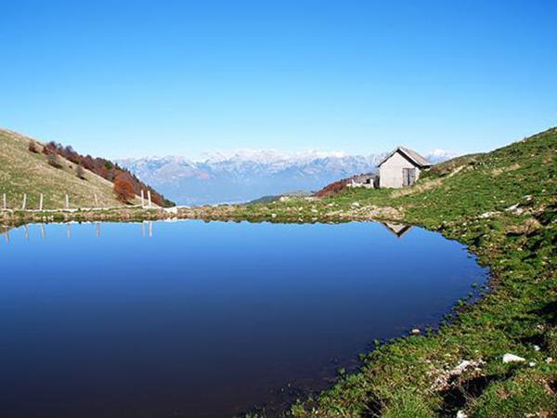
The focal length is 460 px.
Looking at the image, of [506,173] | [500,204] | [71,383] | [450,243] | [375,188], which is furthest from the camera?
[375,188]

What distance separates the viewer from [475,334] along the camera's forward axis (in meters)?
15.1

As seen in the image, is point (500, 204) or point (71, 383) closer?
point (71, 383)

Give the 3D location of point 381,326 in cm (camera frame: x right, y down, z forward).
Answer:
(380, 435, 1695)

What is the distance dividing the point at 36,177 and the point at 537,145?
251 feet

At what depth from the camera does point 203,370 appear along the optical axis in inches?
536

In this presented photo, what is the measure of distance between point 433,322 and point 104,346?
11.8 m

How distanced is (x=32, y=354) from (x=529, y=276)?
20337 mm

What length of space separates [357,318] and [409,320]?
1.97 meters

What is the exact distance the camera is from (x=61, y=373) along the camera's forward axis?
44.4ft

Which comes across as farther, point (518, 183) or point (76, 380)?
point (518, 183)

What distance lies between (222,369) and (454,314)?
31.2 feet

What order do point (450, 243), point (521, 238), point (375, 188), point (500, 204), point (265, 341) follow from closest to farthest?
point (265, 341) → point (521, 238) → point (450, 243) → point (500, 204) → point (375, 188)

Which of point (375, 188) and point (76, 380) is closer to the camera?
point (76, 380)

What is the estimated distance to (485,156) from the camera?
7031cm

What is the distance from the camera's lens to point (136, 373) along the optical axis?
529 inches

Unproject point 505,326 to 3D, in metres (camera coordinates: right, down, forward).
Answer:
(7.70, 3.98, 15.51)

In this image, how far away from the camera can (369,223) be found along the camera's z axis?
46.4 metres

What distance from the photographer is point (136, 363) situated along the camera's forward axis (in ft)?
46.3

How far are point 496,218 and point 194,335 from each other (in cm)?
2595

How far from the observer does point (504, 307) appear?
17.4 meters

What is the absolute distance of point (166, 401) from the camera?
1178cm

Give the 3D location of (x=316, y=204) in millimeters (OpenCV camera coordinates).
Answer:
(4683, -520, 56969)
